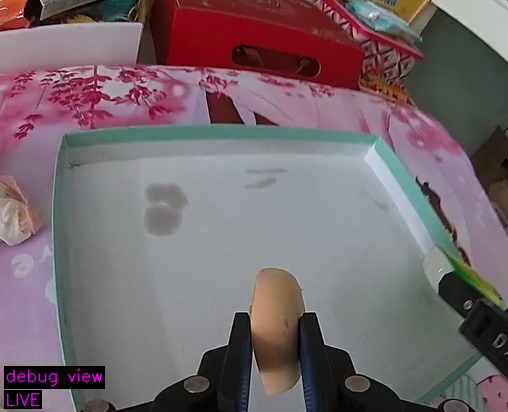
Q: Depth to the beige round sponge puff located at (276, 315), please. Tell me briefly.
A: It's 108 millimetres away.
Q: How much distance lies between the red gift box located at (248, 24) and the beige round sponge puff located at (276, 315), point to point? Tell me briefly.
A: They're about 424 millimetres apart.
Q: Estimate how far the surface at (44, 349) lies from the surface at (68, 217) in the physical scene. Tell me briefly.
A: It comes to 86 millimetres.
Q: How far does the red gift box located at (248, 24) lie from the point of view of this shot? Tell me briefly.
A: Depth: 411 millimetres.
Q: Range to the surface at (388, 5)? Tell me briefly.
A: Roughly 581 millimetres from the viewpoint.
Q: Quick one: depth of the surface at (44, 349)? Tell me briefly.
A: The camera is 136 millimetres from the surface at (44, 349).
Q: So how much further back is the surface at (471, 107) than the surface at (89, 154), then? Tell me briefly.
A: By about 932 millimetres.
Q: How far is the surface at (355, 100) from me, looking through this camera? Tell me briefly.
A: Roughly 422 millimetres.
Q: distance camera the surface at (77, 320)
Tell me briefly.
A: Looks like 152 millimetres.
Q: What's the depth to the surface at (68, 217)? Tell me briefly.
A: I'd say 187 millimetres.
